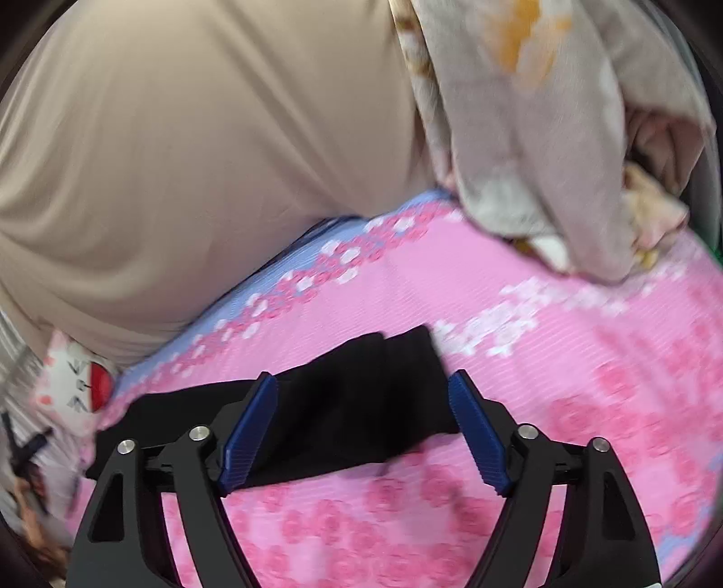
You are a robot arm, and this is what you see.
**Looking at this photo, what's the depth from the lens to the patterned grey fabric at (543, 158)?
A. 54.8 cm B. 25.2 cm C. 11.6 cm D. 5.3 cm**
B.

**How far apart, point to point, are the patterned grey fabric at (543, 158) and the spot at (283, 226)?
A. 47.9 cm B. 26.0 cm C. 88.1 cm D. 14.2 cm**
A.

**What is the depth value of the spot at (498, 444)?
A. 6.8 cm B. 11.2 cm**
A.

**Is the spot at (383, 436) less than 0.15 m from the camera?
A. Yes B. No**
B.

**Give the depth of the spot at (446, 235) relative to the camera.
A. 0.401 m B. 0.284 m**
A.

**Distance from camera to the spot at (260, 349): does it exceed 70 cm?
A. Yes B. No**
B.

